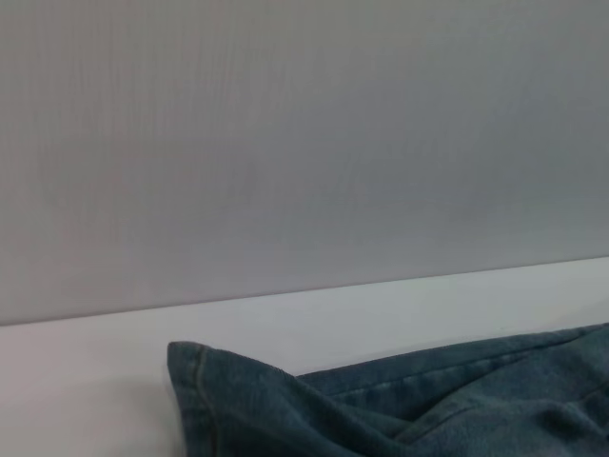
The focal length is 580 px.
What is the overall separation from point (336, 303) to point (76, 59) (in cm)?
21.1

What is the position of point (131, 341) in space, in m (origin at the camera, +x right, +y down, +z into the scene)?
(-0.091, 0.061, 0.320)

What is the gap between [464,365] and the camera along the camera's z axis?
344 mm

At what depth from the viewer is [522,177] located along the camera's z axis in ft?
1.165

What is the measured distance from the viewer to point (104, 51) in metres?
0.228

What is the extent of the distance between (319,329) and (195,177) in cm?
12.6

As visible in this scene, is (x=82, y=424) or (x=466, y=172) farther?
(x=466, y=172)

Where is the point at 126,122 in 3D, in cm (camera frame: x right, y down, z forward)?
(-7.4, -4.7, 25.1)

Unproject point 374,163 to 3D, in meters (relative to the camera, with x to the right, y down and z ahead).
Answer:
(0.041, -0.036, 0.310)

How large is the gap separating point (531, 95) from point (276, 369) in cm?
19.5

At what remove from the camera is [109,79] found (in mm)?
236

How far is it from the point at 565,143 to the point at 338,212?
14.2cm

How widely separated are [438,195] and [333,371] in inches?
4.71

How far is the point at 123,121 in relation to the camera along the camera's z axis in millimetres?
251

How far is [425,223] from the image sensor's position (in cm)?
35.8

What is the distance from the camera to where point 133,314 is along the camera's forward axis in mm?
333

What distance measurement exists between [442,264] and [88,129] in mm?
247

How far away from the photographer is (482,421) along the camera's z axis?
0.276m

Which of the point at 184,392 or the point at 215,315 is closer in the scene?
the point at 184,392

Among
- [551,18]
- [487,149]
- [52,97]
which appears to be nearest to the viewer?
[52,97]

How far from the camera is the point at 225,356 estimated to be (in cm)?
26.3

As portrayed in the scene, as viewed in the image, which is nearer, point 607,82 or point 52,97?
point 52,97

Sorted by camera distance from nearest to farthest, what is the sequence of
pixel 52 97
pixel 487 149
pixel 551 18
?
1. pixel 52 97
2. pixel 551 18
3. pixel 487 149
